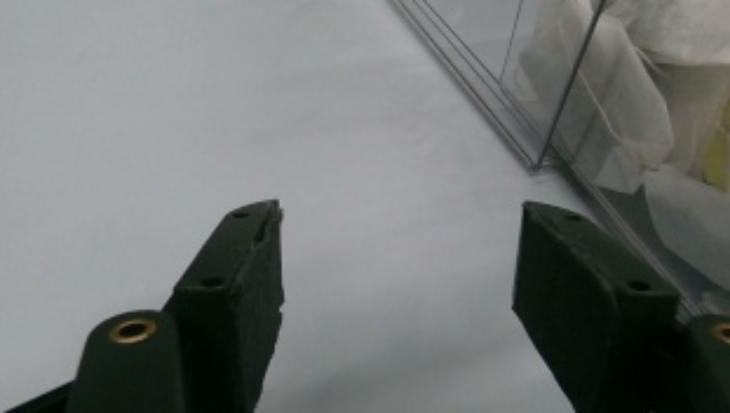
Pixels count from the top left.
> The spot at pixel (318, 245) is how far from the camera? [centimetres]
About 14.8 centimetres
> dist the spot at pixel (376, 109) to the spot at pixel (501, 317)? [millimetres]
About 93 millimetres
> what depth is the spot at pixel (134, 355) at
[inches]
About 2.3 inches
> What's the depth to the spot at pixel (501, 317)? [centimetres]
About 13.5 centimetres
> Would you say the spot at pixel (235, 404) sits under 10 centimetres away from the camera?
Yes
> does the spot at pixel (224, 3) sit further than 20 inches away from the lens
No
